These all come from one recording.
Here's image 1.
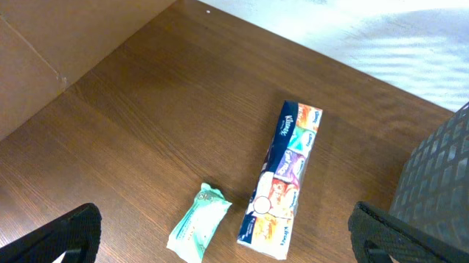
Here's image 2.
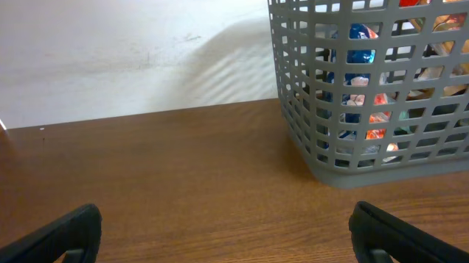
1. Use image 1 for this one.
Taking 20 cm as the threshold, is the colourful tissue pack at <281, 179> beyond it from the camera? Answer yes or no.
Yes.
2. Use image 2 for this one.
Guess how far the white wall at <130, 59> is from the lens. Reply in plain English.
Along the camera's viewing axis, the white wall at <130, 59> is 55.9 cm out.
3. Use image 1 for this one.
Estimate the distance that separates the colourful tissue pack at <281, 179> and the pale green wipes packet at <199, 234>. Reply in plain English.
Straight-line distance, the colourful tissue pack at <281, 179> to the pale green wipes packet at <199, 234>: 15.7 cm.
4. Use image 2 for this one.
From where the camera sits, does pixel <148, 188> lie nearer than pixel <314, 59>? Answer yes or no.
No.
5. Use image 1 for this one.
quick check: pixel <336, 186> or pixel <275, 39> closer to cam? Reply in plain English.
Of pixel <336, 186> and pixel <275, 39>, nearest the camera position is pixel <336, 186>.
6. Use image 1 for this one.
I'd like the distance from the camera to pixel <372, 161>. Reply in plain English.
The distance from the camera to pixel <372, 161> is 45.7 cm.
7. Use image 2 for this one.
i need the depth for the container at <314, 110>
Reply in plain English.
The depth at the container at <314, 110> is 28.6 cm.
